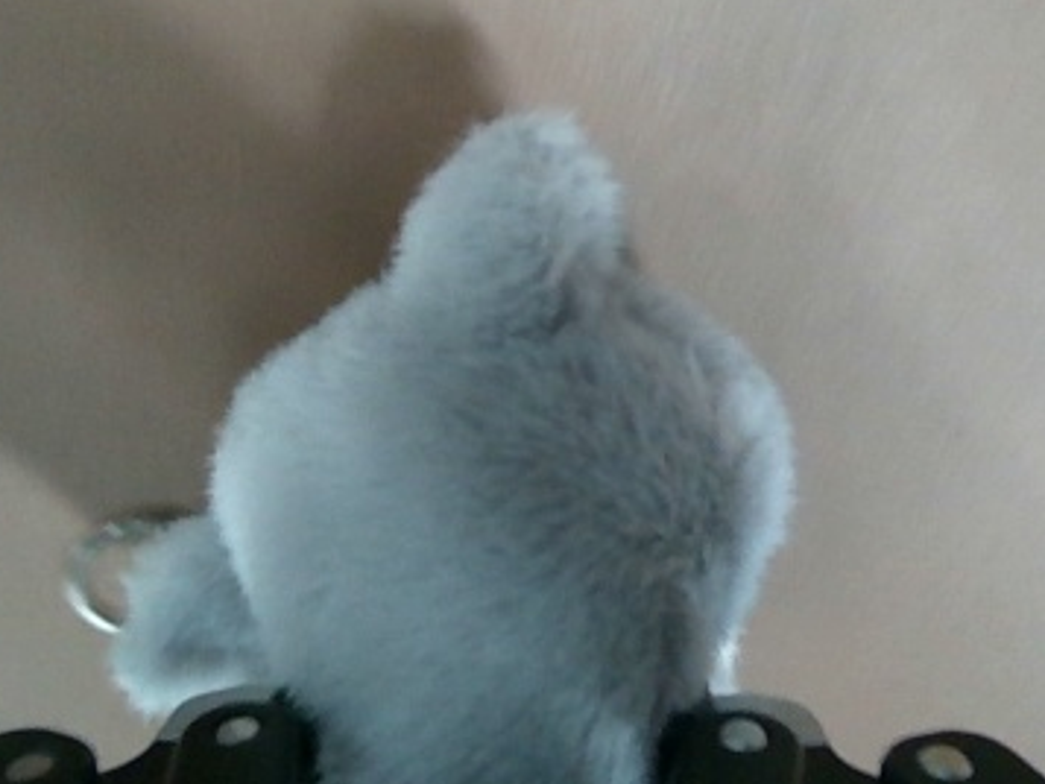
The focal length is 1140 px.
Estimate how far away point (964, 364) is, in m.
0.189
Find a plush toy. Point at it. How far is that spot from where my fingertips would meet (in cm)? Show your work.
Where the fingertips would meet: pixel (502, 684), depth ≈ 16.4 cm
Plush toy: pixel (490, 528), depth ≈ 11.8 cm
Ahead = object depth − fingertip depth = 11.8 − 16.4 = -4.6 cm
Right of the fingertips ≈ 0.2 cm
Down from the fingertips ≈ -3.4 cm
Straight-line distance = √(ahead² + right² + down²) = √((-4.6)² + 0.2² + (-3.4)²) = 5.7 cm
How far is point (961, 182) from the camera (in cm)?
17.1
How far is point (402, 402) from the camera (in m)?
0.122
